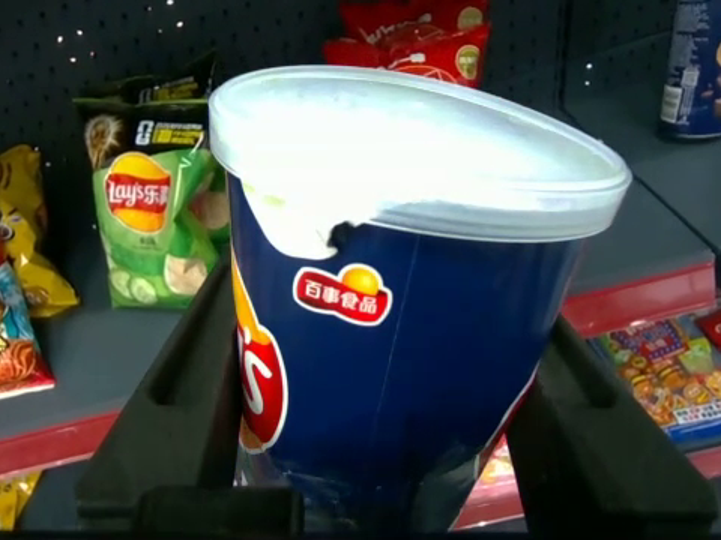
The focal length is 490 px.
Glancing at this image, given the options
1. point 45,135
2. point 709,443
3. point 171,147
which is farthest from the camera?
point 709,443

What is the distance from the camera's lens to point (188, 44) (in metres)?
0.511

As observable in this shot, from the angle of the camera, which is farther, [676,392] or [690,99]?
[676,392]

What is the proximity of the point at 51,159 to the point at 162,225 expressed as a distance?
254mm

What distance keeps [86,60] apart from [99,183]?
6.32 inches

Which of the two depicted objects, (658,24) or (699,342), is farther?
(699,342)

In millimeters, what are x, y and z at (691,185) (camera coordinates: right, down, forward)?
(300, -77, 468)

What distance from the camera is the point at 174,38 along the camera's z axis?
505 millimetres

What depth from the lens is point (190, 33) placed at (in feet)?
1.656

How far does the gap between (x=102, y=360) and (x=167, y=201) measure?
0.178 m

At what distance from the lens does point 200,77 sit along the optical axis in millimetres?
483

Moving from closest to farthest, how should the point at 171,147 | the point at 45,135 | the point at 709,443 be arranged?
the point at 171,147 → the point at 45,135 → the point at 709,443

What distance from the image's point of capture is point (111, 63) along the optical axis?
51.1 centimetres

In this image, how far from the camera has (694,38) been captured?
0.469m

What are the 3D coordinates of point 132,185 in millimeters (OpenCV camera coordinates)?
(-207, -78, 436)

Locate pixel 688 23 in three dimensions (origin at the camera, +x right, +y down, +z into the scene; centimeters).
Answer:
(29.8, -22.5, 47.1)

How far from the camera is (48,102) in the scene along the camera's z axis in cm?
52.6

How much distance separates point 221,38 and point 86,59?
146 mm

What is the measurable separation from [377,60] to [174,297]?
0.286 m

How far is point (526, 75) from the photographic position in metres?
0.593

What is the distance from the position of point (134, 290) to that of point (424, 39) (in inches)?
14.42

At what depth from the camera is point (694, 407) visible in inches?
27.86

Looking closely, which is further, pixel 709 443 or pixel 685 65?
pixel 709 443
